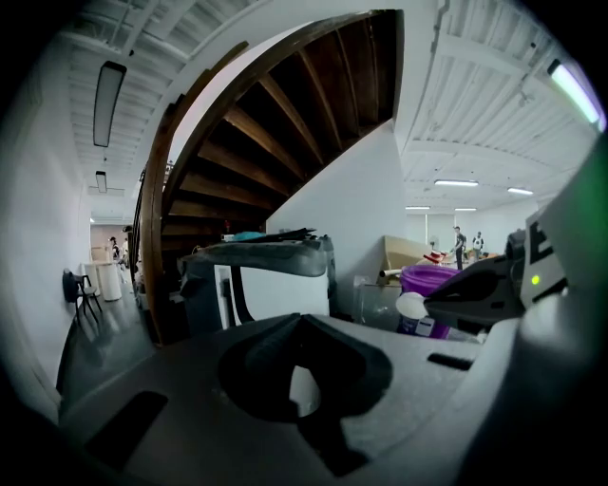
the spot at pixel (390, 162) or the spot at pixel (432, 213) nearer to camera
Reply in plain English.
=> Out of the spot at pixel (390, 162) and the spot at pixel (432, 213), closest to the camera is the spot at pixel (390, 162).
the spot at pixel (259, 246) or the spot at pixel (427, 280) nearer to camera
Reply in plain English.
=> Out of the spot at pixel (259, 246) and the spot at pixel (427, 280), closest to the camera is the spot at pixel (427, 280).
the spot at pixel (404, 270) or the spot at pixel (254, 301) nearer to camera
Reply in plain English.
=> Out of the spot at pixel (404, 270) and the spot at pixel (254, 301), closest to the camera is the spot at pixel (404, 270).
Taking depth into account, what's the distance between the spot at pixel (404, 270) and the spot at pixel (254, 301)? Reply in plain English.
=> The 3D distance between the spot at pixel (404, 270) and the spot at pixel (254, 301) comes to 0.454 m.
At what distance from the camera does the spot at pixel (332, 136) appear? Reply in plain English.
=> Relative to the camera, the spot at pixel (332, 136) sits at a depth of 1.186 m.
